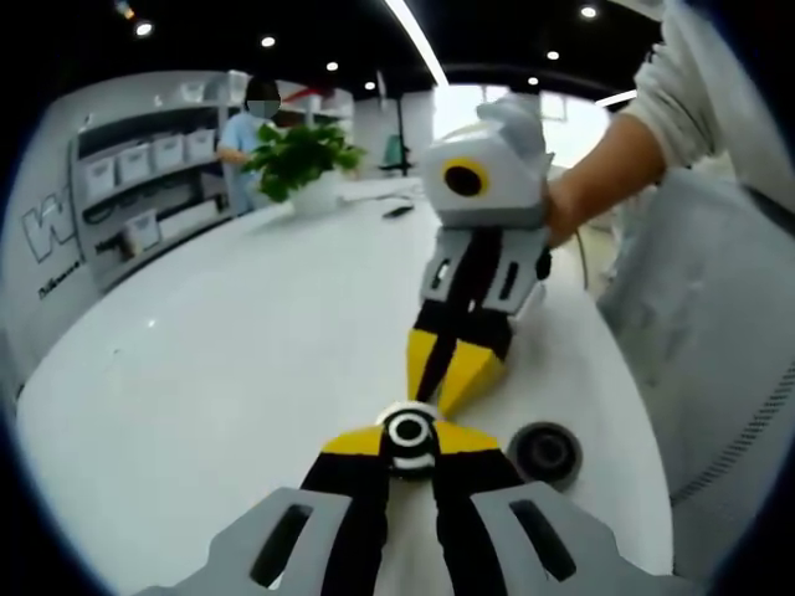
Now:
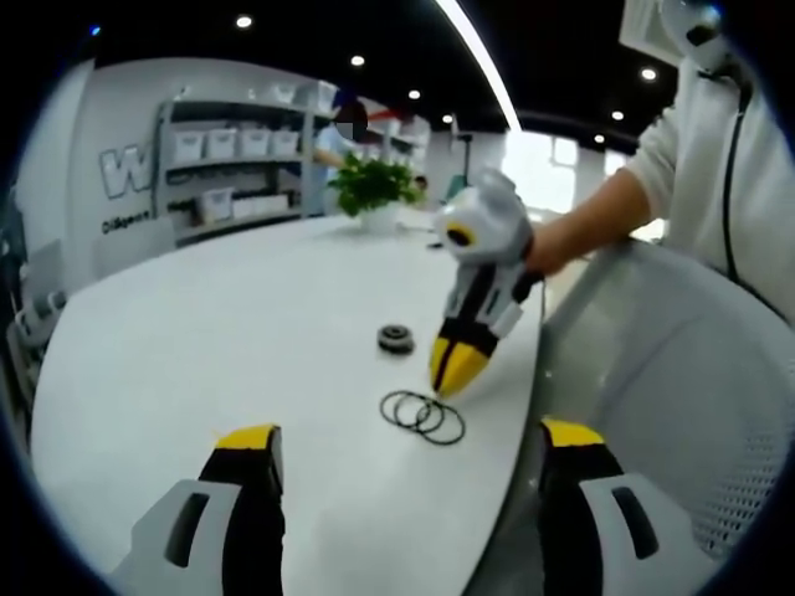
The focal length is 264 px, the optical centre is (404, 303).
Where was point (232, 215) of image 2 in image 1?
[161, 237]
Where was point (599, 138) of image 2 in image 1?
[533, 80]
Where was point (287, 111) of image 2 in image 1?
[198, 109]
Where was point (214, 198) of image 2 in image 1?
[138, 224]
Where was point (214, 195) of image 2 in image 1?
[138, 222]
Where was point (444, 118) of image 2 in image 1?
[366, 86]
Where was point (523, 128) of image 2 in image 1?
[450, 82]
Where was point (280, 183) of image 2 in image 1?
[204, 188]
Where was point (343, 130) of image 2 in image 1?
[256, 111]
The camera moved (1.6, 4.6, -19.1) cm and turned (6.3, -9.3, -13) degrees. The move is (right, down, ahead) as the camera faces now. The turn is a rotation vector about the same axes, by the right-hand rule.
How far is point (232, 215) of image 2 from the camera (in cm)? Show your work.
In image 1: (161, 237)
Lens distortion: too large to triangulate
Estimated depth ≈ 197.7 cm
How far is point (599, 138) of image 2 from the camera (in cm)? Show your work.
In image 1: (533, 80)
Lens distortion: too large to triangulate
Estimated depth ≈ 318.0 cm
